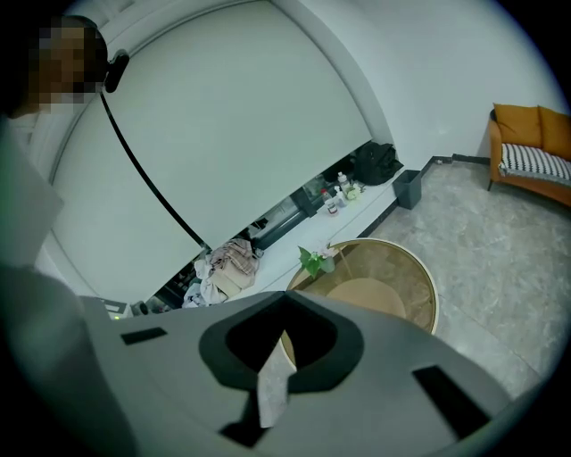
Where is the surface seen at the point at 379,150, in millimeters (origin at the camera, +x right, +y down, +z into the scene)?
(704, -551, 802)

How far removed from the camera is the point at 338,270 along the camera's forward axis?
2.268ft

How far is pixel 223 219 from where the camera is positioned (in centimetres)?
91.0

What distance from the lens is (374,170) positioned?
0.881m

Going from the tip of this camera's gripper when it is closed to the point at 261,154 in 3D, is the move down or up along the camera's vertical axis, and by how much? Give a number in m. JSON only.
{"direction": "up", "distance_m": 0.522}

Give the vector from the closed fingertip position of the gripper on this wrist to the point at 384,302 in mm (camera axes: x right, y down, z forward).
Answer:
(493, 326, 409)

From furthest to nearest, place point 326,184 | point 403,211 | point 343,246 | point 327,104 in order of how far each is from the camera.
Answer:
point 326,184 > point 403,211 > point 327,104 > point 343,246

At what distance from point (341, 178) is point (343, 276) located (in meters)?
0.748

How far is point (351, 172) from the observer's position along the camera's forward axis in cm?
126.8

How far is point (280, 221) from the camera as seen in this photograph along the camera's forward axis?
1.307m

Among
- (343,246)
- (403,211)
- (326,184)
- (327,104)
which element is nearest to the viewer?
(343,246)

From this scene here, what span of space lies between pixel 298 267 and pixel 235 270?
44.9cm

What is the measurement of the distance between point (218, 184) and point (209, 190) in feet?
0.245

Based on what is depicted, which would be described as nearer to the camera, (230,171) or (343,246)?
(343,246)

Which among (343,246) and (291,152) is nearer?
(343,246)

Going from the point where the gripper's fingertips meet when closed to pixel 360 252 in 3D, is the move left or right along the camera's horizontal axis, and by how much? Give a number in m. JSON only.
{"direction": "right", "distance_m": 0.385}

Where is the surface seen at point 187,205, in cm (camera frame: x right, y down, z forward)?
(-66.9, -13.1, 81.1)

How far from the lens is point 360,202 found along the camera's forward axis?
954mm

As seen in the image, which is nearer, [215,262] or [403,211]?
[215,262]

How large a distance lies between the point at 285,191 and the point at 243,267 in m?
0.609

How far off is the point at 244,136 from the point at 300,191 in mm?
566

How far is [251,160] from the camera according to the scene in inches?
32.86

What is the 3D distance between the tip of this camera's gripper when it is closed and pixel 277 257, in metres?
0.923

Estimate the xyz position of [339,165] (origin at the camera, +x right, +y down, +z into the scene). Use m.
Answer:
(0.602, -0.648, 1.349)

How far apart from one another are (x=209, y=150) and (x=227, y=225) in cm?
52.8

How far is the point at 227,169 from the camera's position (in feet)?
2.668

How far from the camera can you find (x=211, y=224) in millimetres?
896
